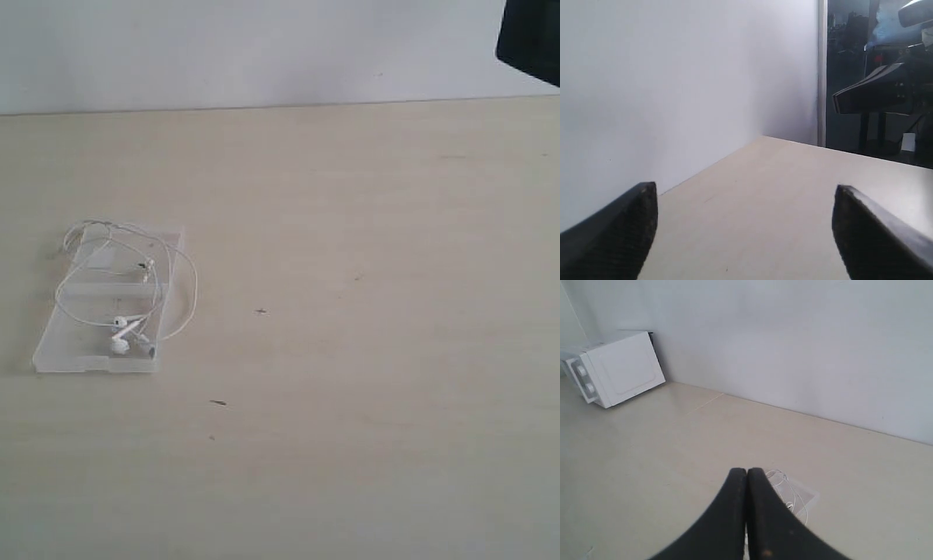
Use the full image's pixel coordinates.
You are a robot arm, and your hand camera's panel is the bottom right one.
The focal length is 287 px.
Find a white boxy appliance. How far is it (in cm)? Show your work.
Pixel: (615, 367)
Edge pixels: (603, 341), (622, 402)
Span in the image = √((622 - 603)² + (402 - 341)²) = 64 px
Actual span ≈ 26.1 cm
Depth = focal length · actual span / span in the image = 287 · 26.1 / 64 = 117.0 cm
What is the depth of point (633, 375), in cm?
127.6
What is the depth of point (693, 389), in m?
1.266
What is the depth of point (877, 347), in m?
0.647
